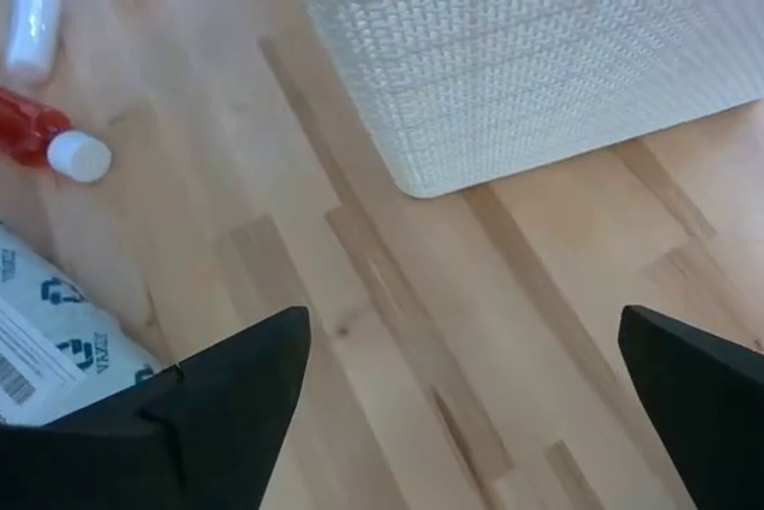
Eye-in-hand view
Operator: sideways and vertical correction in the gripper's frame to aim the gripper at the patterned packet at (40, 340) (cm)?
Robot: 21.4 centimetres to the left / 6.8 centimetres down.
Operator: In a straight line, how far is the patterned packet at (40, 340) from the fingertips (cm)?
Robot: 25.0 centimetres.
